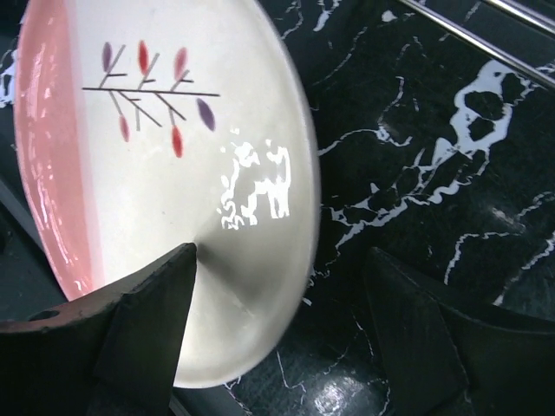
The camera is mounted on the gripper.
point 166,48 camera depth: 5.7 inches
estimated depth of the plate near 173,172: 6.2 inches
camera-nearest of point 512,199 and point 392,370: point 392,370
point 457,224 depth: 5.6 inches
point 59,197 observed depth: 7.8 inches
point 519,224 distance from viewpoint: 5.3 inches
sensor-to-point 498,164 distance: 5.5 inches
